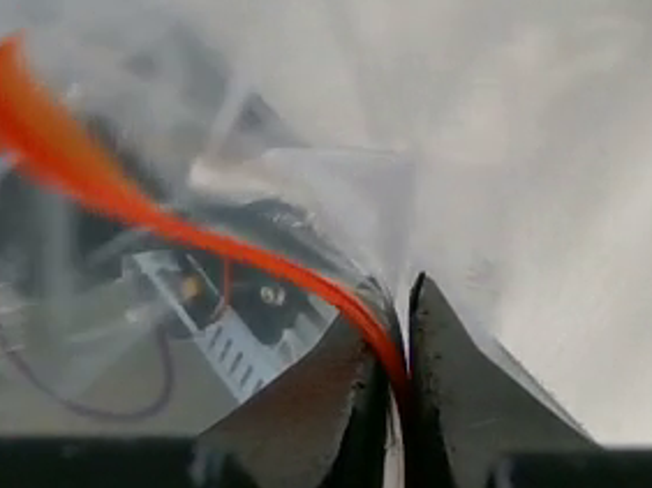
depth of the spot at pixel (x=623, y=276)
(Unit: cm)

around 38.2 cm

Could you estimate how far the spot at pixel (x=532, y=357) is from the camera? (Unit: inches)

around 16.5 in

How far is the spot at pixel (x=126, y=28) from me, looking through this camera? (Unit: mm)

around 619 mm

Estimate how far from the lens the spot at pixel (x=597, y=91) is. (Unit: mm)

around 380 mm

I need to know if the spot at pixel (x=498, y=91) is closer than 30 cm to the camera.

nope

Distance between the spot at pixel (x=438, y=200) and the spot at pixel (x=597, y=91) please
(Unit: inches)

around 4.1 in

